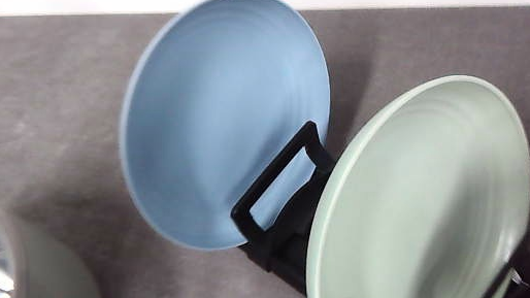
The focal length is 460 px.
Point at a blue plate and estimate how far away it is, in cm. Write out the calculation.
Pixel: (230, 78)
Opposite edges: (142, 214), (296, 12)
Span in pixels = √((296 − 142)² + (214 − 12)²) = 254 px
True span ≈ 19.1 cm
Depth = focal length × true span ÷ span in pixels = 460 × 19.1 ÷ 254 = 34.6 cm
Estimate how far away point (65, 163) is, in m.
0.543
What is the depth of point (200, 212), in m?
0.387
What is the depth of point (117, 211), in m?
0.490
